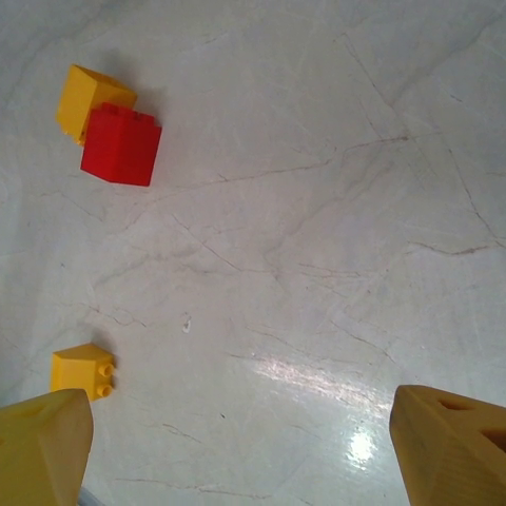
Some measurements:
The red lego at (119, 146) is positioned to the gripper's left.
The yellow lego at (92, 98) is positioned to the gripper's left.
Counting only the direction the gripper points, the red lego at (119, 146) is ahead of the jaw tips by seventeen centimetres.
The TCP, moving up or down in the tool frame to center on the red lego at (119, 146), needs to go two centimetres up.
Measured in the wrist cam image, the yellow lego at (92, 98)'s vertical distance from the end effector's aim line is five centimetres up.
